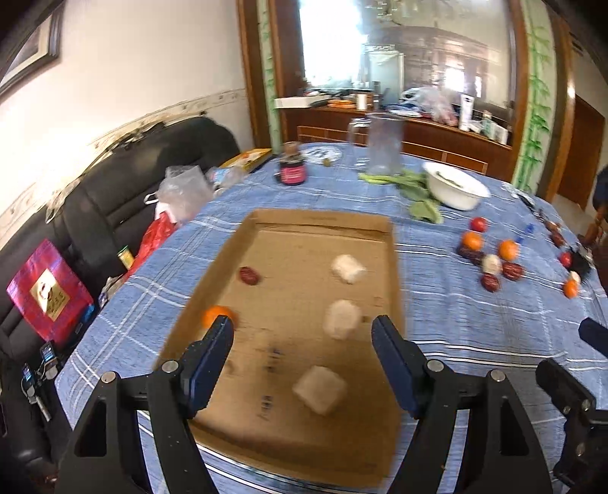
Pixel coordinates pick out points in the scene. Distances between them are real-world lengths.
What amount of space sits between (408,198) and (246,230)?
0.31m

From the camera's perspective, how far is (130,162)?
2.642ft

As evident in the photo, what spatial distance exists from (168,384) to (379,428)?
6.70 inches

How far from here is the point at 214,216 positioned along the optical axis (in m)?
0.39

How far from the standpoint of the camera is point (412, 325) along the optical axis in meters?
0.22

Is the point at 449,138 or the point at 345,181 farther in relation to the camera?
the point at 449,138

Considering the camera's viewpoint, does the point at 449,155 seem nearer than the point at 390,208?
No

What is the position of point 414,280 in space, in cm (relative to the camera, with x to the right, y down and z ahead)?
(13.9, 3.1, 26.9)

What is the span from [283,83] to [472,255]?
1283 mm

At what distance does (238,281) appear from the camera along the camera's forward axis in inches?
11.18

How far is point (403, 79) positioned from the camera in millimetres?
2568

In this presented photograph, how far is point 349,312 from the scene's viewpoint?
0.702 ft

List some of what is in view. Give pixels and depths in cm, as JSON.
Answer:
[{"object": "box", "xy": [393, 265], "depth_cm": 26.0}]

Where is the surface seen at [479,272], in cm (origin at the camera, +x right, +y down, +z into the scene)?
(25.2, 2.4, 26.4)

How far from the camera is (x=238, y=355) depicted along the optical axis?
208 mm

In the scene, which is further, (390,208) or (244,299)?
(390,208)

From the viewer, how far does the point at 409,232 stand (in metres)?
0.34

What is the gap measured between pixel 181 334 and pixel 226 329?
0.14 meters
